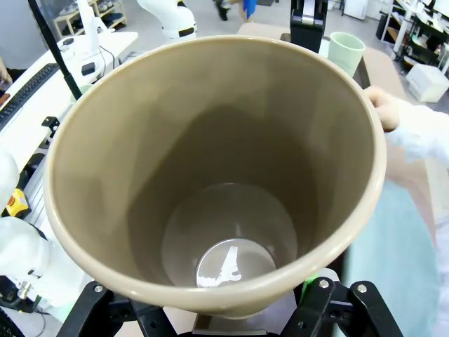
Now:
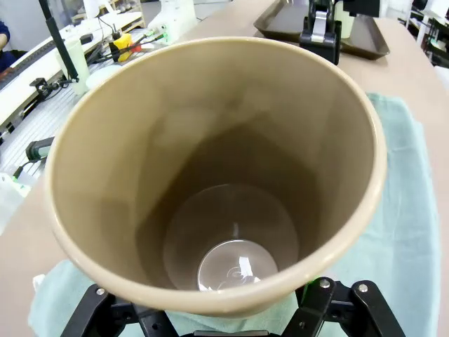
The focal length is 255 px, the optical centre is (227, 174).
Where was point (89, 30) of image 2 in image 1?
[88, 54]
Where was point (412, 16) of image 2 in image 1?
[393, 10]
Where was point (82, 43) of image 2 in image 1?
[84, 73]
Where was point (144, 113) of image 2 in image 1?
hidden
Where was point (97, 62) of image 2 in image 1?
hidden
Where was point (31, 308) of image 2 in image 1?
out of view
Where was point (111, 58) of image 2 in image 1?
hidden
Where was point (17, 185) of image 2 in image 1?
hidden
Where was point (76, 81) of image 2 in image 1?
hidden
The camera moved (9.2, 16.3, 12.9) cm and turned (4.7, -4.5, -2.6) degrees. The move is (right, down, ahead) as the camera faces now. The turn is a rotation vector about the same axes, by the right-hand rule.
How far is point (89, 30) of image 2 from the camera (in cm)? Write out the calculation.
Match in image 1: (88, 54)
Lens distortion: too large to triangulate
Depth by eye ≈ 89.3 cm
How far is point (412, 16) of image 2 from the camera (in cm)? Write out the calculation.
Match in image 1: (393, 10)
Lens distortion: too large to triangulate
Depth by eye ≈ 211.7 cm
